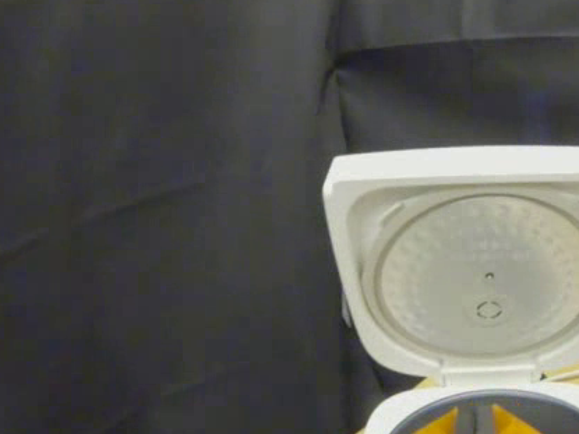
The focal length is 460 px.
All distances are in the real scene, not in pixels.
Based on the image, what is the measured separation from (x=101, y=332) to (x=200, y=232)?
0.267 m

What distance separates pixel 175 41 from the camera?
0.708m

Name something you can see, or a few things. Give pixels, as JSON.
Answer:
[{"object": "white rice cooker", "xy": [417, 419]}]

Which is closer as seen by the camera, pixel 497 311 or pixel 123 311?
pixel 497 311

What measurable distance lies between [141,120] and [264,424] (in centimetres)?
70.9

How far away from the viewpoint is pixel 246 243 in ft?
2.772

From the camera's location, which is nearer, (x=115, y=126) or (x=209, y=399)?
(x=115, y=126)

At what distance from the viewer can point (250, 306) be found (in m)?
0.858

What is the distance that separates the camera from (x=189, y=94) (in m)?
0.744

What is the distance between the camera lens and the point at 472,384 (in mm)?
398

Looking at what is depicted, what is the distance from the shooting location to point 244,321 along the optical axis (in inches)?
33.53

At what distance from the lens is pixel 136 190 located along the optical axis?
0.707m

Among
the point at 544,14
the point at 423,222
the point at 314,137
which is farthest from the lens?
the point at 314,137

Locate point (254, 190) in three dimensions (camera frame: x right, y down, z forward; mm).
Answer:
(-68, -55, 848)

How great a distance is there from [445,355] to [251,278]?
1.672 ft

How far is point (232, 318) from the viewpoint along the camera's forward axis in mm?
835

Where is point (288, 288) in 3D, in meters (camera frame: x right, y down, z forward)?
(-0.008, 0.163, 0.910)

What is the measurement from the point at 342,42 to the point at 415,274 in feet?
2.407
